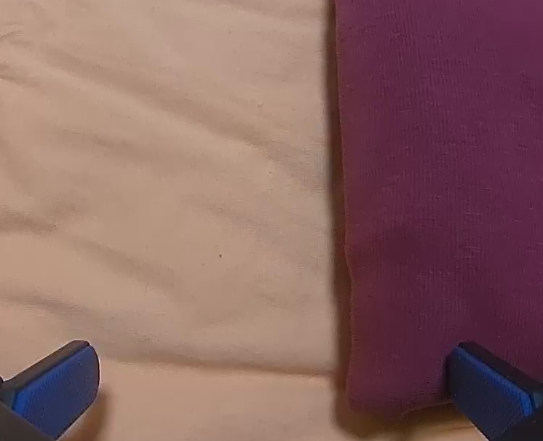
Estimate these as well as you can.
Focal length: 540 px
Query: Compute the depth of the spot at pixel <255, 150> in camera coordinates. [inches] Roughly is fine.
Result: 8 inches
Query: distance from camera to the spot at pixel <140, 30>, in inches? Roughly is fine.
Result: 9 inches
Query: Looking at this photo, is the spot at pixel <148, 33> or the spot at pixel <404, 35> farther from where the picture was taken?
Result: the spot at pixel <148, 33>
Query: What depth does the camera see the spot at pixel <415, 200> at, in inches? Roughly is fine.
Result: 6 inches
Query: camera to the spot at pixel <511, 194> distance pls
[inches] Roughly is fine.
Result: 6 inches
